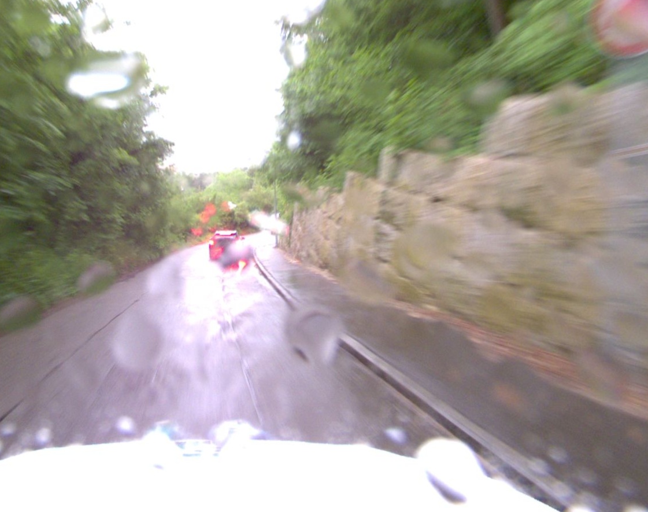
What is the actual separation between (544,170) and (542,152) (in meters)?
0.26

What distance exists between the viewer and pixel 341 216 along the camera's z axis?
15.1 m

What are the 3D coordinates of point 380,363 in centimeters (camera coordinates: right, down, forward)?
(52, 110, 627)

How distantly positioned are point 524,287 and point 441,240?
2.30 m

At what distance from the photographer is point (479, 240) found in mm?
7941

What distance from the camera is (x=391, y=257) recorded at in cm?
1107

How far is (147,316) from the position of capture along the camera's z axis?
963 centimetres

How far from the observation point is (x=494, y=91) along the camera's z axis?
966 cm

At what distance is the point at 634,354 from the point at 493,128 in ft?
11.6

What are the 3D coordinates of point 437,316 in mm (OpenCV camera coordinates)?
(1499, 824, 8637)

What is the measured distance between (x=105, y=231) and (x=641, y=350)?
16.7 m

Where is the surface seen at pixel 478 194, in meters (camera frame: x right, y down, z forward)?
(1.89, -0.81, 7.93)

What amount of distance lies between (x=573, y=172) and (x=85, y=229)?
1367 cm

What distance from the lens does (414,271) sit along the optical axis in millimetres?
10037

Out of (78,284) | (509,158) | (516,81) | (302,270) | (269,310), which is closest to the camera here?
(509,158)

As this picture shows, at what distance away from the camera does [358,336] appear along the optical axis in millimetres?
7348

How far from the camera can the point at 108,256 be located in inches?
679

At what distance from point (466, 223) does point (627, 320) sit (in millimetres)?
3405

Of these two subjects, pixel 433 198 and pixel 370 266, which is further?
pixel 370 266

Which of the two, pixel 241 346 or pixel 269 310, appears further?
pixel 269 310

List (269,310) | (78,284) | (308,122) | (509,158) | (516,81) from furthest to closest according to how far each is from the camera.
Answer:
(308,122) → (78,284) → (269,310) → (516,81) → (509,158)

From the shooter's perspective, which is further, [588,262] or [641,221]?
[588,262]

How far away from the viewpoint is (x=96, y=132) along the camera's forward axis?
14.2 meters
